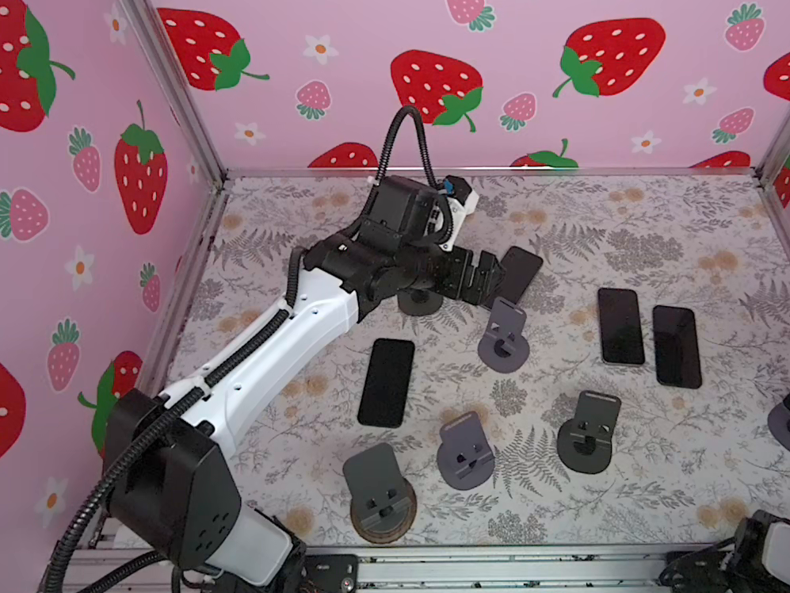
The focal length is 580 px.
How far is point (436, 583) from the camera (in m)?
0.769
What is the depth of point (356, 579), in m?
0.759
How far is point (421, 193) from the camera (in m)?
0.625
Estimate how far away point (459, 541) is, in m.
0.792
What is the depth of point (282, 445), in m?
0.874
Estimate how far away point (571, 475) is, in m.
0.845
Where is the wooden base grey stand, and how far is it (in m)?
(383, 503), 0.760 m
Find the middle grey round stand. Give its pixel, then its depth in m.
(505, 346), 0.916 m
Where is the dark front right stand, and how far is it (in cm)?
(585, 441), 82.5 cm
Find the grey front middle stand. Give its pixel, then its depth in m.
(466, 459), 0.803 m
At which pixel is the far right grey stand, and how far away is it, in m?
(782, 422), 0.899 m
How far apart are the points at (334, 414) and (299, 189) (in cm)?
50.0
